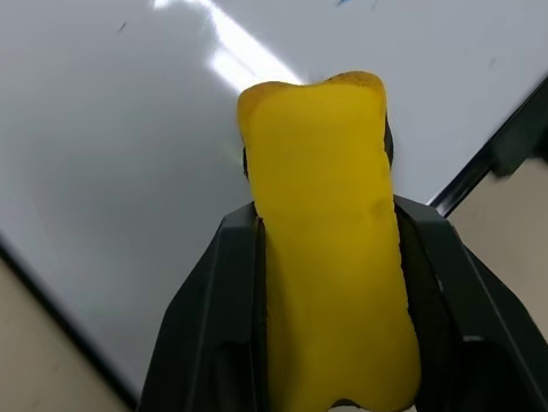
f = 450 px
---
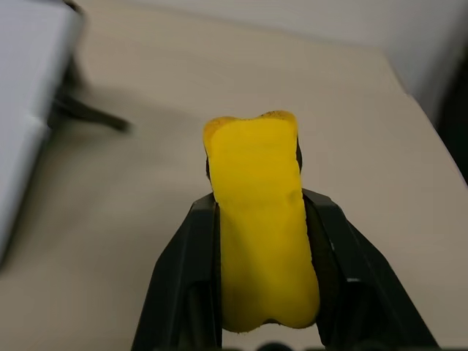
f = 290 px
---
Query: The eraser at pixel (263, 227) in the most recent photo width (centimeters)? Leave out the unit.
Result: 2.4
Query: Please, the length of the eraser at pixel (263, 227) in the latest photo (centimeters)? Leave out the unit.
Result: 5.8
